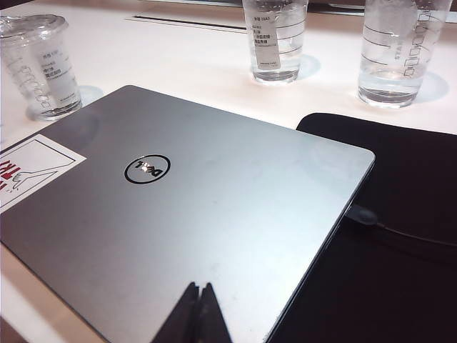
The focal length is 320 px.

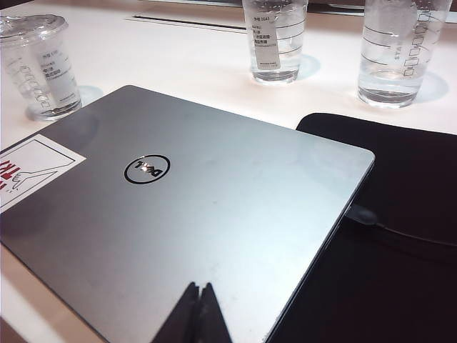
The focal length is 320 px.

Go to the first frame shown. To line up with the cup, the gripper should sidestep left.
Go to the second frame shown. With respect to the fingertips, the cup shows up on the left side of the frame.
